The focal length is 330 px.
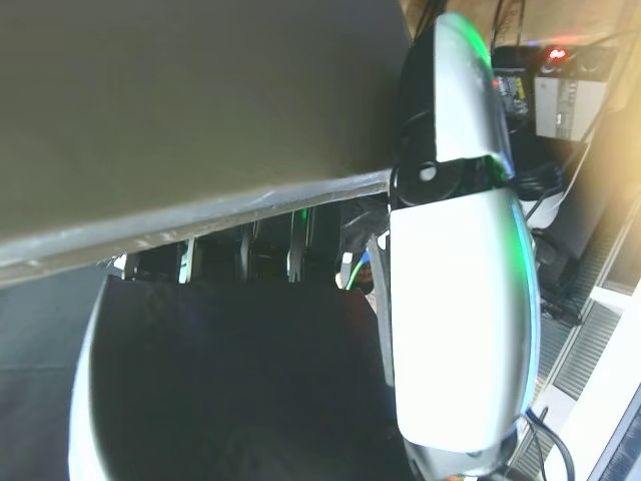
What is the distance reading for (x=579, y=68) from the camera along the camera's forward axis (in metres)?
0.474

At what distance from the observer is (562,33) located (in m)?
0.471

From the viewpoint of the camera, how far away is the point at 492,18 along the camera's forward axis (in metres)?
0.542

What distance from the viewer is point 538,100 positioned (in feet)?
1.833

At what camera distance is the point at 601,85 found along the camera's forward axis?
1.548ft

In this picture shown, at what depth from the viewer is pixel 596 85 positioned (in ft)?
1.560

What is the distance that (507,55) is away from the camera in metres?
0.529
